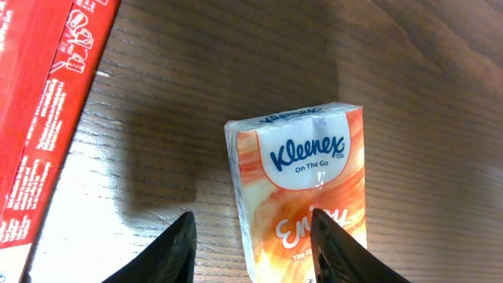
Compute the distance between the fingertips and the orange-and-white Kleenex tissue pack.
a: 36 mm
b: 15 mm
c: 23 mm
a
